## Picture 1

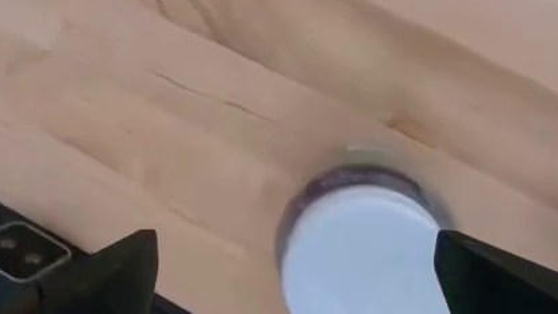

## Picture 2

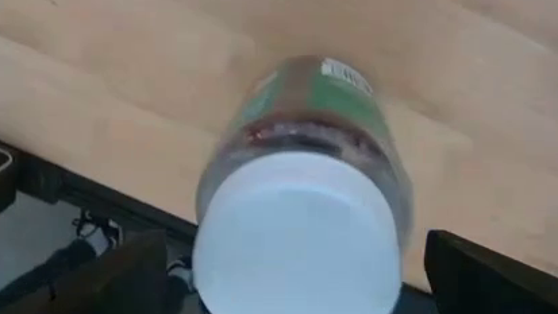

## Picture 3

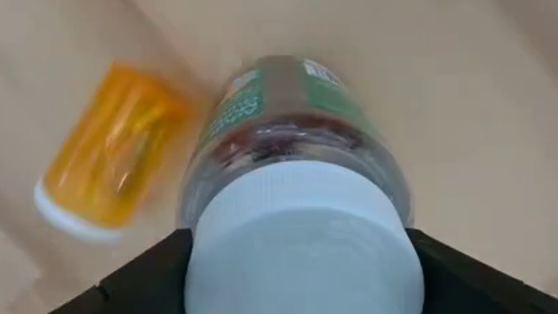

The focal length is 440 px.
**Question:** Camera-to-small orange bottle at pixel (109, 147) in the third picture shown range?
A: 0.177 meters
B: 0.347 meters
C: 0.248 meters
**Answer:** A

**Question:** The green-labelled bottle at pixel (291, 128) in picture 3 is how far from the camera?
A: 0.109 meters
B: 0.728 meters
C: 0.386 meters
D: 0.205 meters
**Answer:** A

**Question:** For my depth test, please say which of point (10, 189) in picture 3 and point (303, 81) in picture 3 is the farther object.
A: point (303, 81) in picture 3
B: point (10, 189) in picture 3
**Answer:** B

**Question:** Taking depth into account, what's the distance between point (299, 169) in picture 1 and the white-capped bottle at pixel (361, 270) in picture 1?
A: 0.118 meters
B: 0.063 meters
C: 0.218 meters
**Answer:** A

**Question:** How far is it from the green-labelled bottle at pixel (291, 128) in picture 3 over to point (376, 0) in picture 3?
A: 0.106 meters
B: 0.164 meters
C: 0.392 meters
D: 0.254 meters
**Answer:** A

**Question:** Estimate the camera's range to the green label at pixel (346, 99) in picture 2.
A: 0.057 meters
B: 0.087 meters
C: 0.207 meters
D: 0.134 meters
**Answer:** D

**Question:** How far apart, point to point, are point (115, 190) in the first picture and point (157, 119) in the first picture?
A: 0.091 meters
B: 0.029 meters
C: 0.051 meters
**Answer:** C

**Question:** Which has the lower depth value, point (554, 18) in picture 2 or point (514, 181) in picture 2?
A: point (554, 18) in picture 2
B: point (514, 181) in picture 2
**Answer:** A

